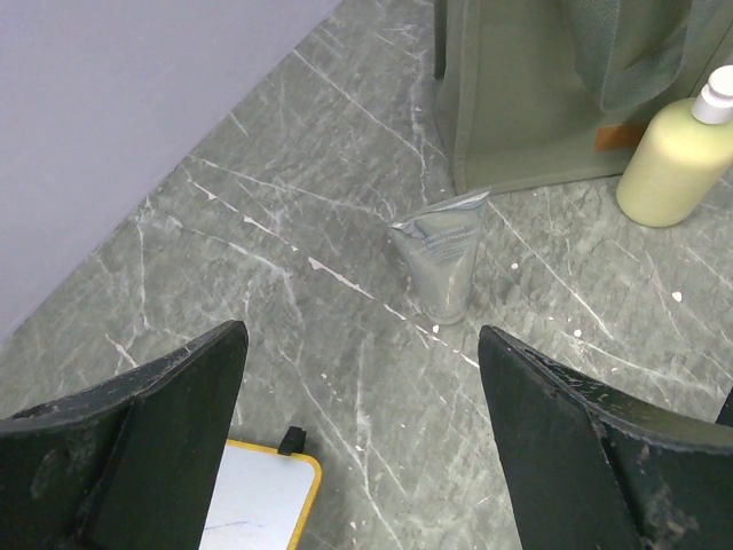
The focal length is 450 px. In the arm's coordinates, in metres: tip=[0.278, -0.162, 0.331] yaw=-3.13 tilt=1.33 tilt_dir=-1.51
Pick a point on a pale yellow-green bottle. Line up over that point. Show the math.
Pale yellow-green bottle: at (670, 166)
Going straight down, the gripper lands at: (432, 442)
Offset right in the image ~ 0.233 m
Offset up in the image ~ 0.220 m
Image right, in the arm's axes = (cos(yaw), sin(yaw)) = (cos(-3.13), sin(-3.13)) = (-1.000, -0.012)
Image up, in the arm's axes = (-sin(yaw), cos(yaw)) = (0.012, -1.000)
Move = offset right * image right + offset up * image up = 0.233 * (-1.000, -0.012) + 0.220 * (0.012, -1.000) = (-0.230, -0.223) m
Target = tip + move = (0.278, -0.162) + (-0.230, -0.223) = (0.048, -0.385) m
Length of the move = sqrt((-0.230)**2 + (-0.223)**2) = 0.320 m
Already lined up (within 0.02 m)? 0.320 >= 0.02, so no
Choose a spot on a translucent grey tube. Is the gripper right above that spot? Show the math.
Translucent grey tube: at (441, 258)
Going straight down, the gripper lands at: (432, 442)
Offset right in the image ~ 0.023 m
Offset up in the image ~ 0.123 m
Image right, in the arm's axes = (cos(yaw), sin(yaw)) = (cos(-3.13), sin(-3.13)) = (-1.000, -0.012)
Image up, in the arm's axes = (-sin(yaw), cos(yaw)) = (0.012, -1.000)
Move = offset right * image right + offset up * image up = 0.023 * (-1.000, -0.012) + 0.123 * (0.012, -1.000) = (-0.022, -0.123) m
Target = tip + move = (0.278, -0.162) + (-0.022, -0.123) = (0.256, -0.285) m
Length of the move = sqrt((-0.022)**2 + (-0.123)**2) = 0.125 m
Lined up (within 0.02 m)? 0.125 >= 0.02, so no
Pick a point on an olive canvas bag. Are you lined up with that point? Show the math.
Olive canvas bag: at (515, 103)
Going straight down, the gripper lands at: (432, 442)
Offset right in the image ~ 0.102 m
Offset up in the image ~ 0.283 m
Image right, in the arm's axes = (cos(yaw), sin(yaw)) = (cos(-3.13), sin(-3.13)) = (-1.000, -0.012)
Image up, in the arm's axes = (-sin(yaw), cos(yaw)) = (0.012, -1.000)
Move = offset right * image right + offset up * image up = 0.102 * (-1.000, -0.012) + 0.283 * (0.012, -1.000) = (-0.099, -0.284) m
Target = tip + move = (0.278, -0.162) + (-0.099, -0.284) = (0.179, -0.446) m
Length of the move = sqrt((-0.099)**2 + (-0.284)**2) = 0.301 m
Lined up (within 0.02 m)? 0.301 >= 0.02, so no
